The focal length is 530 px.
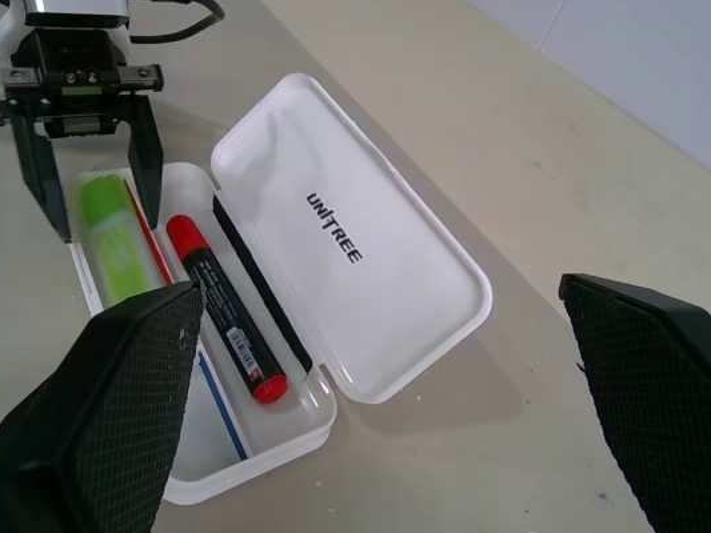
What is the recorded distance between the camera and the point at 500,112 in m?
0.591

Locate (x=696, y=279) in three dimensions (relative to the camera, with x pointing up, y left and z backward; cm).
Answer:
(-1.1, -28.9, -45.0)

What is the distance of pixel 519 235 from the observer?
43.0cm

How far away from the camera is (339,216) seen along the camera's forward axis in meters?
0.296

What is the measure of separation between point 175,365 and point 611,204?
0.505 metres

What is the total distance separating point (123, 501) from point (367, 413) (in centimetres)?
21.4

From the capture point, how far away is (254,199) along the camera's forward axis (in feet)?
1.068

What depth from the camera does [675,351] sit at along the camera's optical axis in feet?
0.230

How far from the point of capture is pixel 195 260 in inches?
11.20

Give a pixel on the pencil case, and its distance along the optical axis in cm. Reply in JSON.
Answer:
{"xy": [363, 269], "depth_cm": 28.1}

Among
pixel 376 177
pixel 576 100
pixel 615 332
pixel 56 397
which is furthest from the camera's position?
pixel 576 100

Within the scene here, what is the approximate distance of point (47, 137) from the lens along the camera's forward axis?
25.4 cm

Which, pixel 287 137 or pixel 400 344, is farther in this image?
pixel 287 137

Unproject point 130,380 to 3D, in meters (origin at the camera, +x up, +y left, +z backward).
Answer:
(-0.015, 0.029, -0.068)

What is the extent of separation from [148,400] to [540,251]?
0.389 m

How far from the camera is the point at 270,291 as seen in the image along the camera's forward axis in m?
0.298

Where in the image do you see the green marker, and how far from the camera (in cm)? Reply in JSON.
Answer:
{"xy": [114, 251], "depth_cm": 27.4}

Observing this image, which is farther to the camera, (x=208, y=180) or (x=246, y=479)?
(x=208, y=180)

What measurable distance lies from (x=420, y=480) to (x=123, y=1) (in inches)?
10.50
